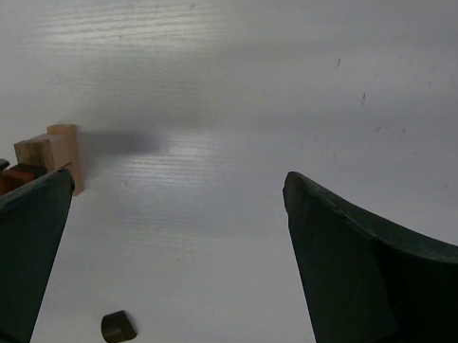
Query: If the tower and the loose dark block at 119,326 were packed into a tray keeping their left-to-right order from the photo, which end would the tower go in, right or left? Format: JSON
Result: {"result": "left"}
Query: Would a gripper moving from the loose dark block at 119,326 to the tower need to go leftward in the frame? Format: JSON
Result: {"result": "yes"}
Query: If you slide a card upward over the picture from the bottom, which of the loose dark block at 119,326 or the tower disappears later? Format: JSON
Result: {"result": "the tower"}
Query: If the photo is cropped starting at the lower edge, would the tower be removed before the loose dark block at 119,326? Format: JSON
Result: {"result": "no"}
